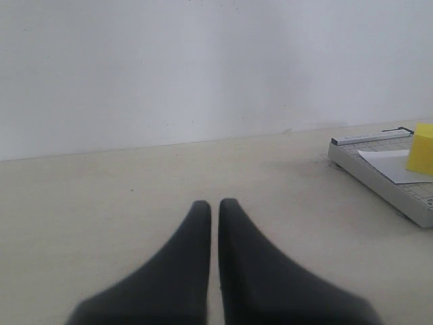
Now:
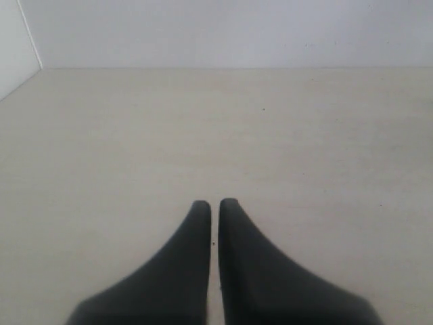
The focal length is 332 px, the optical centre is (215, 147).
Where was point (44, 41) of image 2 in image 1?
out of view
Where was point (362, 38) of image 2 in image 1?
[209, 113]
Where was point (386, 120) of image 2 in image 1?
[236, 182]
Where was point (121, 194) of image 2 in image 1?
out of view
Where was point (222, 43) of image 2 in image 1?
[80, 125]
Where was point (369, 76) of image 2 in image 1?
[221, 143]
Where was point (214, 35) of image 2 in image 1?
[70, 118]
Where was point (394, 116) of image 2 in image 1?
[242, 177]
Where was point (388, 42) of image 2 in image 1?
[230, 114]
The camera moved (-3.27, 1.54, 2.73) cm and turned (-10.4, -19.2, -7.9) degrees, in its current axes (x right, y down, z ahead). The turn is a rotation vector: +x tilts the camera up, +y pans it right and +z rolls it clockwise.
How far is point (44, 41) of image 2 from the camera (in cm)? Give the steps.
In image 1: out of view, so can't triangulate
Estimated depth ~ 64.1 cm
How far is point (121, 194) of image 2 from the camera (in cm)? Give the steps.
In image 1: out of view, so can't triangulate
Estimated depth ~ 36.7 cm
